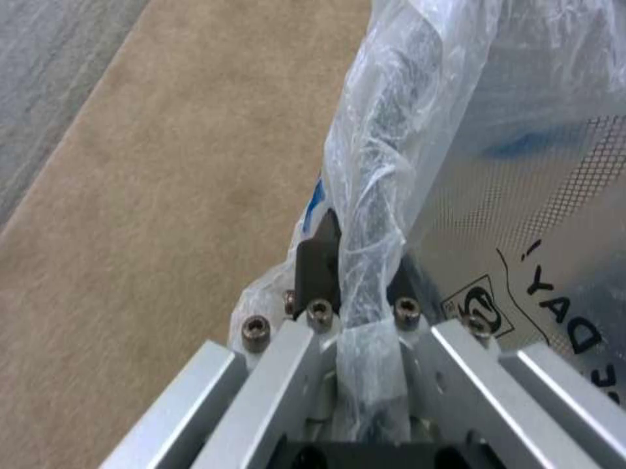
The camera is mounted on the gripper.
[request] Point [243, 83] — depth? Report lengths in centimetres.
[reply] 53.6 cm.
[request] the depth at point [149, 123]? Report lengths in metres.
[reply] 0.488 m.
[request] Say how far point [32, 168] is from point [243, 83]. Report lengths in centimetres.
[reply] 32.0 cm.
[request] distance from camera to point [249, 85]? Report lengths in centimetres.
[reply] 53.5 cm.
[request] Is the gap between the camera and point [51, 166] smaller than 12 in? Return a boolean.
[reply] False
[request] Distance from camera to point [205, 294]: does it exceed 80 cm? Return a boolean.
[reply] False
